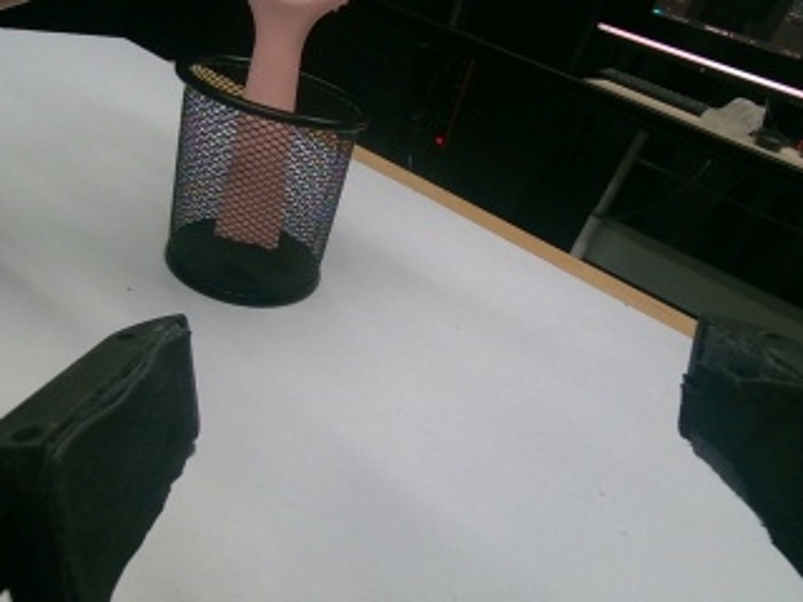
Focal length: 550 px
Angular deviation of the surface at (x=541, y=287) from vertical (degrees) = 90
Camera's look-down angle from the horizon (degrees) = 30
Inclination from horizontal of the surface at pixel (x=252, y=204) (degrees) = 88
